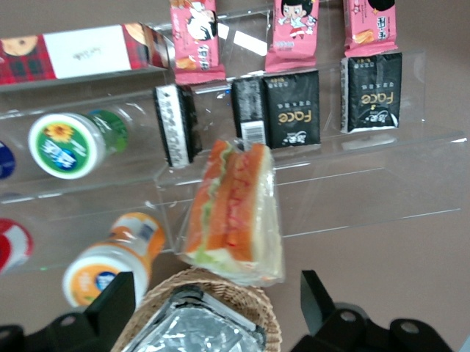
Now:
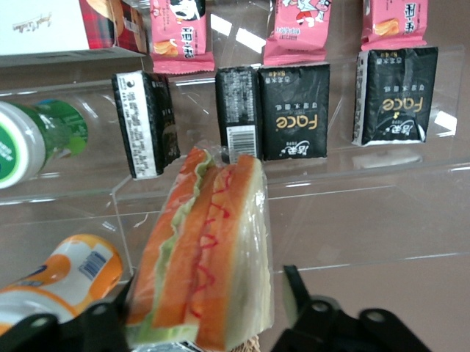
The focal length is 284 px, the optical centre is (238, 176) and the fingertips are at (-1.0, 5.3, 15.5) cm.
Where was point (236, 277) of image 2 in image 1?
[257, 223]
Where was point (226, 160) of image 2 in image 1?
[242, 148]
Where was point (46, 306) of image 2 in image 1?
[125, 254]
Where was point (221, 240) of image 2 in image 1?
[244, 200]
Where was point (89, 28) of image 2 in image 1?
[130, 53]
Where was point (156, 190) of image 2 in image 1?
[187, 176]
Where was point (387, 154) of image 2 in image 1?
[369, 139]
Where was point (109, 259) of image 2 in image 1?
[156, 230]
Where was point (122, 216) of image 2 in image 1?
[163, 197]
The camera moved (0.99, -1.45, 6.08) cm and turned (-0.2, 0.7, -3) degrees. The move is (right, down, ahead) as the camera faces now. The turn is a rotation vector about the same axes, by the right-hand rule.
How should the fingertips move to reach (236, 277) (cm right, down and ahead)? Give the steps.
In image 1: (257, 223)
Lens distortion: small
Corrected for the turn = (257, 223) rotated by (0.2, -0.7, 3) degrees = (251, 223)
Disparity in y = 223 - 277 = -54 px
Pixels from centre = 223 - 176 = 47 px
Depth = (focal length · move down - pixels from centre · move ahead) / disparity = (284 · (-1.45) - 47 · 6.08) / (-54) = (-411.8 - 285.76) / (-54) = -697.56 / (-54) = 12.9 cm
Right of the camera = (x - centre x) · depth / focal length = (236 - 238) · 12.9 / 284 = -0.1 cm
Down from the camera = (y - centre y) · depth / focal length = (277 - 176) · 12.9 / 284 = 4.6 cm
From the fingertips = (right, down, depth) - fingertips = (-0.1, 4.6, 12.9) - (-1.0, 5.3, 15.5) = (0.9, -0.7, -2.6) cm
Between the fingers? yes
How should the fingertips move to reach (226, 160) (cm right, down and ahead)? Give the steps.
In image 1: (242, 148)
Lens distortion: small
Corrected for the turn = (242, 148) rotated by (0.2, -0.7, 3) degrees = (240, 147)
Disparity in x = 240 - 226 = 14 px
Pixels from centre = 240 - 238 = 2 px
Depth = (focal length · move right - pixels from centre · move ahead) / disparity = (284 · 0.99 - 2 · 6.08) / 14 = (281.16 - 12.16) / 14 = 269 / 14 = 19.2 cm
Right of the camera = (x - centre x) · depth / focal length = (226 - 238) · 19.2 / 284 = -0.8 cm
Down from the camera = (y - centre y) · depth / focal length = (160 - 176) · 19.2 / 284 = -1.1 cm
From the fingertips = (right, down, depth) - fingertips = (-0.8, -1.1, 19.2) - (-1.0, 5.3, 15.5) = (0.2, -6.4, 3.7) cm
Between the fingers? no
